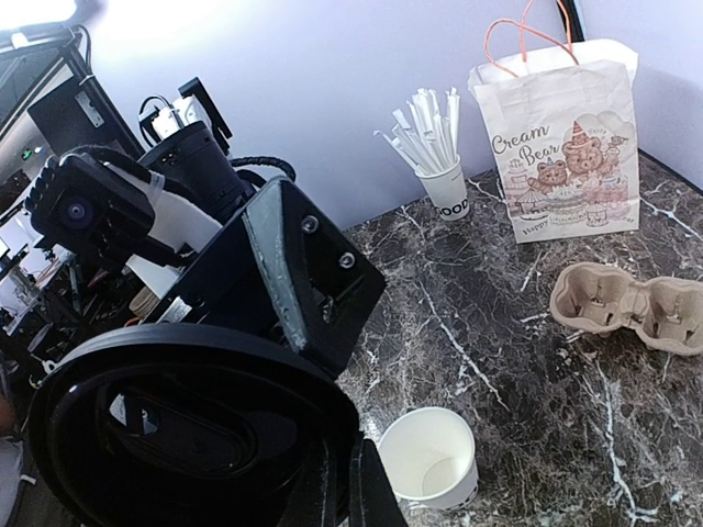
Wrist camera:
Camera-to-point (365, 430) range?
In this image, the depth of point (365, 430) is roughly 0.450m.
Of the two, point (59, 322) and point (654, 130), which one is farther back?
Measured from the camera, the farther of point (59, 322) and point (654, 130) is point (59, 322).
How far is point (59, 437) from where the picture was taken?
The range from the camera to point (59, 437) is 0.069m.
